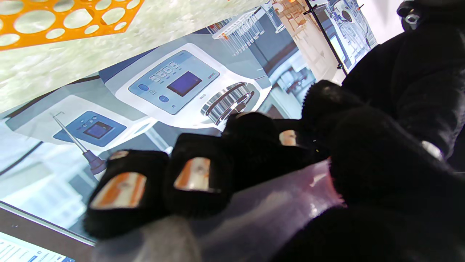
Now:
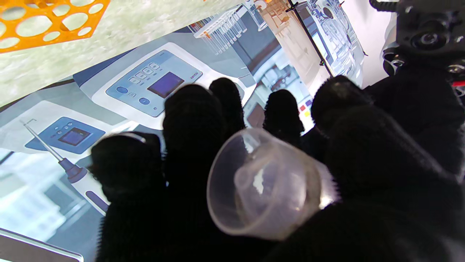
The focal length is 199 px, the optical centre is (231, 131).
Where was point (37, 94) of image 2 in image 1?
[66, 89]
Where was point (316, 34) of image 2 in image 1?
[334, 37]
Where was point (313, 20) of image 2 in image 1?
[331, 23]
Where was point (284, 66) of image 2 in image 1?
[301, 68]
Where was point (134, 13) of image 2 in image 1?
[161, 12]
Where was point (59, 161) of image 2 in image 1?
[83, 153]
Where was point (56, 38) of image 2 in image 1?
[96, 31]
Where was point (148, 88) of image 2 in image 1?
[167, 86]
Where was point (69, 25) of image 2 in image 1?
[107, 20]
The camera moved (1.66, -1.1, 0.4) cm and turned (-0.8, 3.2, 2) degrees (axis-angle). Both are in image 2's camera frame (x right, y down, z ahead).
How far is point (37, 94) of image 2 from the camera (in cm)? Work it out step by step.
Match in image 1: (66, 89)
Lens distortion: small
Without the rotation = (66, 89) rotated by (0.8, -3.2, -2) degrees = (44, 90)
Parallax in x = 44 − 37 = 7 px, too small to triangulate
Depth by eye ≈ 48.9 cm
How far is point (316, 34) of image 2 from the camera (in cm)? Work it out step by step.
Match in image 1: (334, 37)
Lens distortion: small
Without the rotation = (334, 37) rotated by (0.8, -3.2, -2) degrees = (318, 33)
Parallax in x = 318 − 316 = 2 px, too small to triangulate
Depth by eye ≈ 154.7 cm
